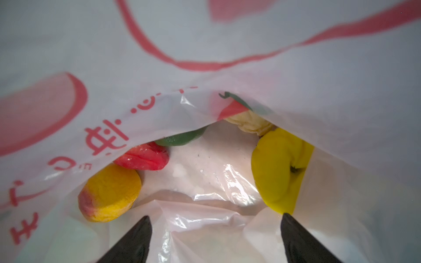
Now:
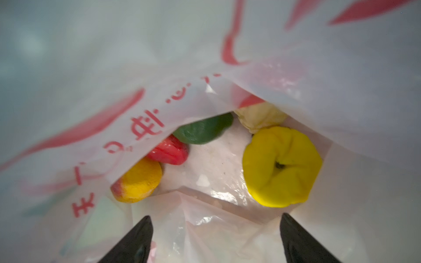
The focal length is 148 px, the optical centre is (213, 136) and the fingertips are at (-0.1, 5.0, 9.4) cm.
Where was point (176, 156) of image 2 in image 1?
[155, 161]
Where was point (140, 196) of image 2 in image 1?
[117, 212]
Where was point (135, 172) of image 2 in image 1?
[109, 187]
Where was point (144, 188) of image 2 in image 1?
[121, 203]
